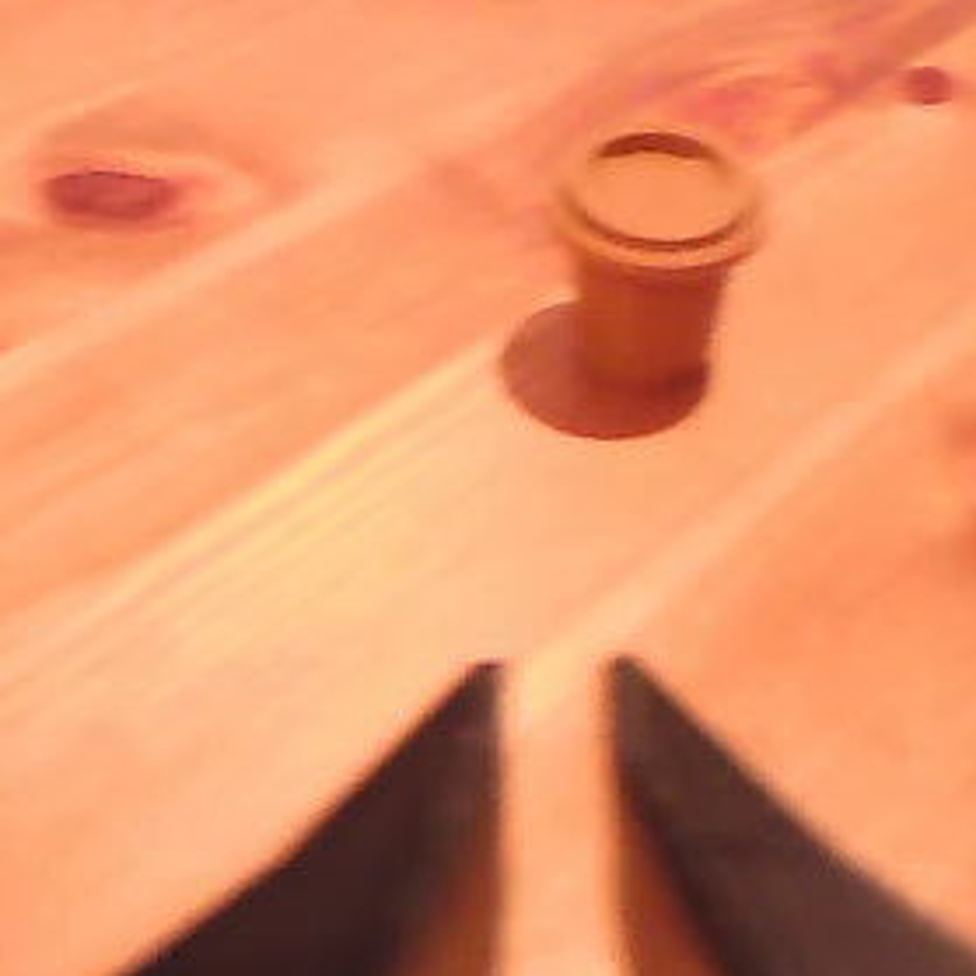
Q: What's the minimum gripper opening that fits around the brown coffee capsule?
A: around 2.5 cm
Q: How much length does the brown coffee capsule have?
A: around 3.5 cm
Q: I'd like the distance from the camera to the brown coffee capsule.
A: around 21.0 cm
